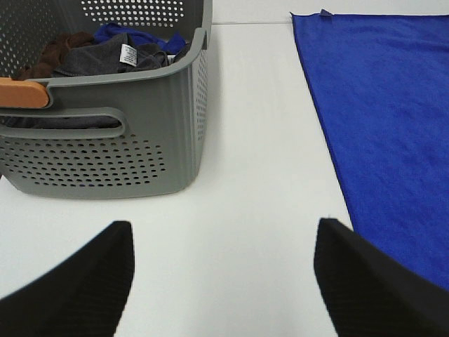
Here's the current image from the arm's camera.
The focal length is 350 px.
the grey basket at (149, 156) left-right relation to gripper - left
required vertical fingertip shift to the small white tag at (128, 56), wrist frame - up by 25 mm
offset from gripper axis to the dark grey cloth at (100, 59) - left by 166 mm; up by 22 mm
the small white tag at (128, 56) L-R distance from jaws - left by 130 mm
